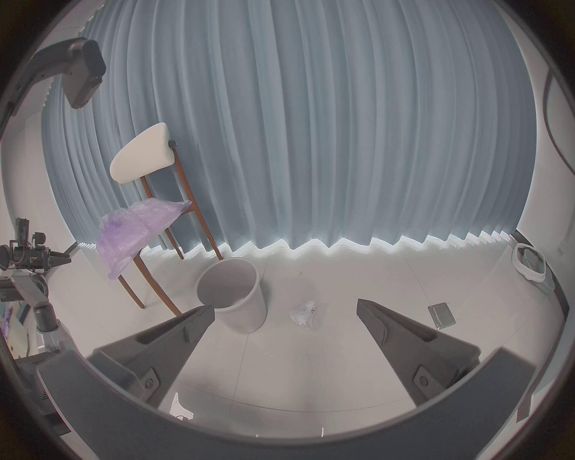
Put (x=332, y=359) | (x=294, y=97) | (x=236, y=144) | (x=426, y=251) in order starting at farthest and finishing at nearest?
(x=426, y=251), (x=236, y=144), (x=294, y=97), (x=332, y=359)

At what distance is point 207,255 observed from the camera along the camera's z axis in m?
0.88

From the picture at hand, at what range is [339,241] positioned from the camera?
2.970 ft

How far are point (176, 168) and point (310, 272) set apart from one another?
79.8 centimetres

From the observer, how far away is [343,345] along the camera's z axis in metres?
0.45

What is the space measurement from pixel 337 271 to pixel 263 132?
72.5 centimetres

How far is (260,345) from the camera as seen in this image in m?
0.47

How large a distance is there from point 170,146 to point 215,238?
1.740ft

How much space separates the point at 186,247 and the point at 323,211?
2.869ft

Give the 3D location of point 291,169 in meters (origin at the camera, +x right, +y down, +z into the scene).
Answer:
(0.017, -0.274, 0.670)

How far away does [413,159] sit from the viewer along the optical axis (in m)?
0.54

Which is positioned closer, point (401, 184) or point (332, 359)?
point (332, 359)

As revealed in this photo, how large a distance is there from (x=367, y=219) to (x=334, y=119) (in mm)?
507

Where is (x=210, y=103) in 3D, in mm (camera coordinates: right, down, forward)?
(-350, -579, 536)

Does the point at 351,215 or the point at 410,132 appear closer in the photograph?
the point at 410,132

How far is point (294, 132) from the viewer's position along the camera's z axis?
0.59 meters

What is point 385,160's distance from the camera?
1.911ft

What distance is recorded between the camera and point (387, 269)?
694 millimetres

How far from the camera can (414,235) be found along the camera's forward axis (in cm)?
76.8

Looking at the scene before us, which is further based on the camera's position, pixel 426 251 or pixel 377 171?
pixel 426 251

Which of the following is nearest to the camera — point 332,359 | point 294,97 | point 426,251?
point 332,359

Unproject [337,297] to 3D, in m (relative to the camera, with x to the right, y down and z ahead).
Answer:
(0.213, 0.284, 0.611)

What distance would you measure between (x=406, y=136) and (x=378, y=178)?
0.753 feet
